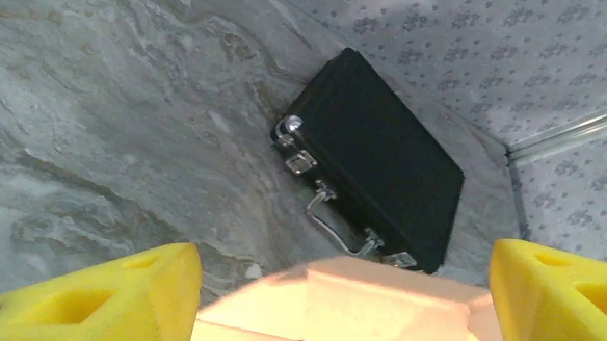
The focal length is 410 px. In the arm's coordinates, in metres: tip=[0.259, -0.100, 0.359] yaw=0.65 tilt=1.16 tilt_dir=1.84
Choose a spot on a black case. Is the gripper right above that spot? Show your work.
Black case: pixel (347, 135)
Where the gripper would land: (57, 339)
Error right in the picture ~ 0.245 m
Error up in the picture ~ 0.245 m
Picture right, in the arm's axes = (cos(yaw), sin(yaw)) = (cos(0.65), sin(0.65)) = (0.796, 0.605)
Picture up, in the arm's axes = (-sin(yaw), cos(yaw)) = (-0.605, 0.796)
Move = error right * picture right + error up * picture up = 0.245 * (0.796, 0.605) + 0.245 * (-0.605, 0.796) = (0.047, 0.343) m
New position = tip + move = (0.259, -0.100) + (0.047, 0.343) = (0.306, 0.243) m
Distance to move = sqrt(0.047**2 + 0.343**2) = 0.346 m
Lined up (within 0.02 m)? 0.346 >= 0.02, so no
